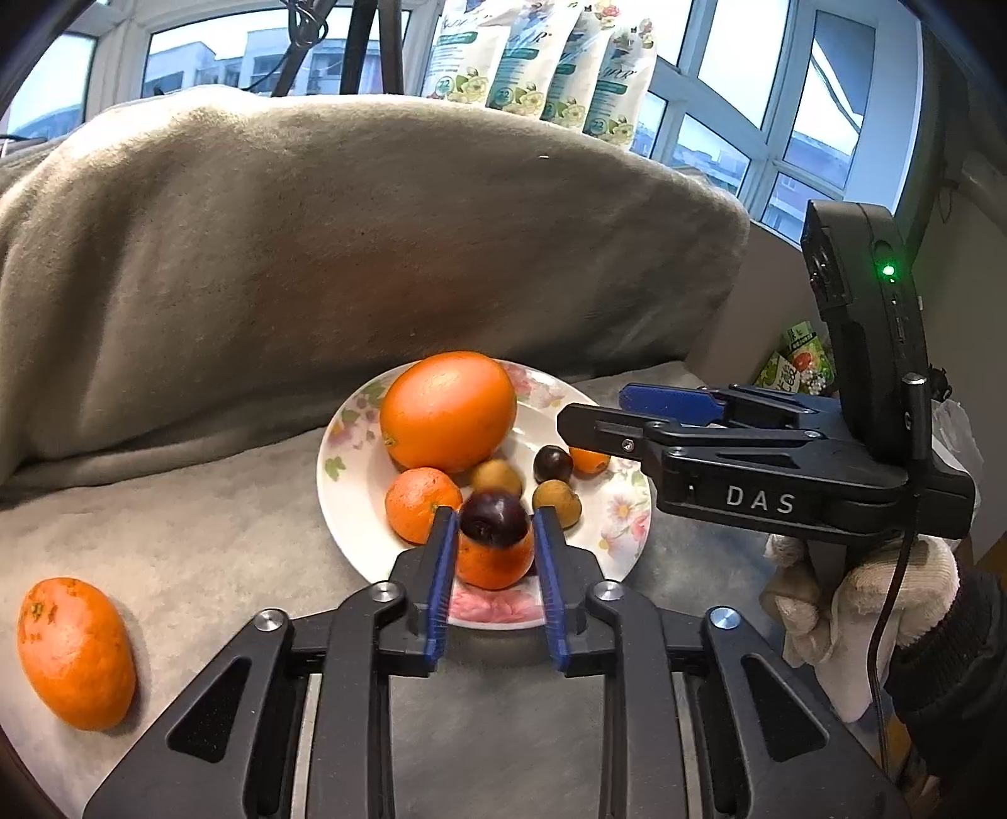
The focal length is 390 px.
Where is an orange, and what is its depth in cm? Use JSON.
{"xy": [449, 411], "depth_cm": 18.3}
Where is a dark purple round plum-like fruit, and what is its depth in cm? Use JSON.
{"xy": [495, 518], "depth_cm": 11.3}
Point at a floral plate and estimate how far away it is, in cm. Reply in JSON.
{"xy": [354, 470], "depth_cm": 18.9}
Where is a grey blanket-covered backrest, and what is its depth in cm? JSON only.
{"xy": [214, 260], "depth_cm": 12.8}
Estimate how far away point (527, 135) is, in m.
0.170
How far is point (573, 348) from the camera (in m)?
0.304
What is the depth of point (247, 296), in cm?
14.8
